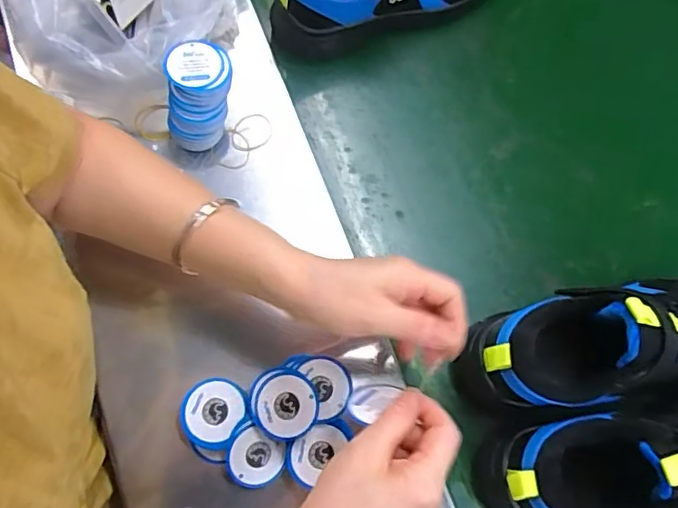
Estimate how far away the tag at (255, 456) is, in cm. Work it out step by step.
Edges: (267, 436), (235, 485)
True span ≈ 4.5 cm
Span in the image = √((267 − 235)² + (485 − 436)²) = 59 px
Focal length ≈ 570 px
Distance from the camera = focal length × true span / span in the image = 570 × 4.5 / 59 = 43.5 cm
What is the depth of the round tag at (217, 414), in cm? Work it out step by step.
Edges: (216, 377), (215, 451)
True span ≈ 5.7 cm
Span in the image = √((216 − 215)² + (451 − 377)²) = 74 px
Distance from the camera = focal length × true span / span in the image = 570 × 5.7 / 74 = 43.9 cm
